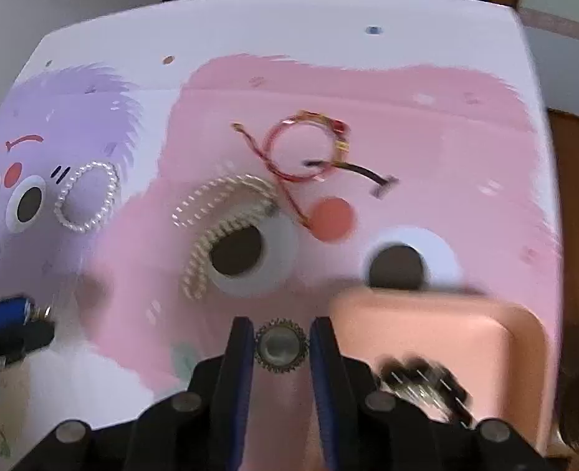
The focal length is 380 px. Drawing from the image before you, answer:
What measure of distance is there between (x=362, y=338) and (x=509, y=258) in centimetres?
11.6

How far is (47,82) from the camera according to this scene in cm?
40.6

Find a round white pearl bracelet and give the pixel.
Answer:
(86, 196)

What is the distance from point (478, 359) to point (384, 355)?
6.2cm

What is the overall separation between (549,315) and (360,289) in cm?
13.6

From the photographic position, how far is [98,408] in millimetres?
247

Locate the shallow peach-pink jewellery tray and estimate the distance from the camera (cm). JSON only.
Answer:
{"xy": [521, 330], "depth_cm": 19.6}

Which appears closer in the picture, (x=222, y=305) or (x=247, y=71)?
(x=222, y=305)

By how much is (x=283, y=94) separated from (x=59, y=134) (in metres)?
0.256

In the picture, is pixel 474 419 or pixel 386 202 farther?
pixel 386 202

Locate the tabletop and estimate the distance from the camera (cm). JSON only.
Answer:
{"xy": [341, 17], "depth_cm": 33.8}

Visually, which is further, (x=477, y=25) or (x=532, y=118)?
(x=477, y=25)

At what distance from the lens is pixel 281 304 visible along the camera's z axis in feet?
0.826

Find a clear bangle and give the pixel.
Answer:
(304, 148)

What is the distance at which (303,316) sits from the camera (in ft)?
0.809

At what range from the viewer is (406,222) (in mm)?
255

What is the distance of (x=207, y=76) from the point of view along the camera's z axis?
0.340 m

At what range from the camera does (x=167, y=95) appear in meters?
0.341

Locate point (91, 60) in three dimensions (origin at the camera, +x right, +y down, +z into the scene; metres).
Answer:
(-0.250, -0.221, 0.398)

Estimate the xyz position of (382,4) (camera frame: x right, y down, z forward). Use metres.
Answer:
(0.098, -0.239, 0.336)

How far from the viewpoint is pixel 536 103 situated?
0.268 m
